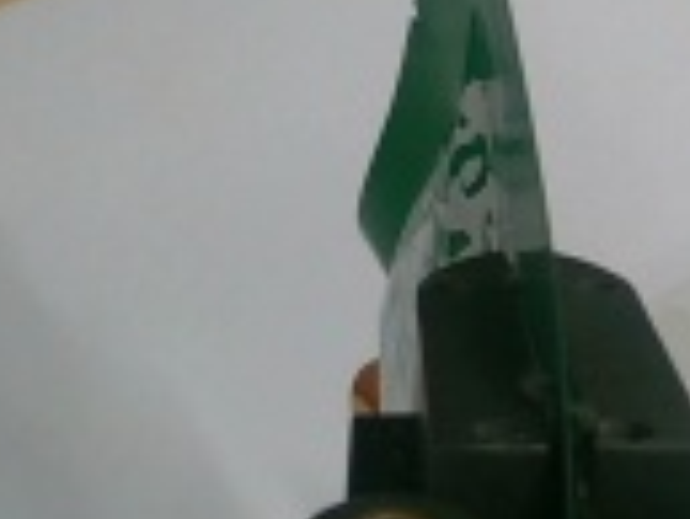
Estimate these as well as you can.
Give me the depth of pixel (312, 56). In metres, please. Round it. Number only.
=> 0.51
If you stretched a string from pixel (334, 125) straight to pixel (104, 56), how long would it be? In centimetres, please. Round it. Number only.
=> 11
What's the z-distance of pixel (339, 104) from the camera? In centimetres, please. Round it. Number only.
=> 50
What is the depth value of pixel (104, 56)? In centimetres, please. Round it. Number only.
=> 52
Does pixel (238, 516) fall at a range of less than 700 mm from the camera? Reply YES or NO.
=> YES
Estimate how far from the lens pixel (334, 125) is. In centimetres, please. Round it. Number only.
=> 49
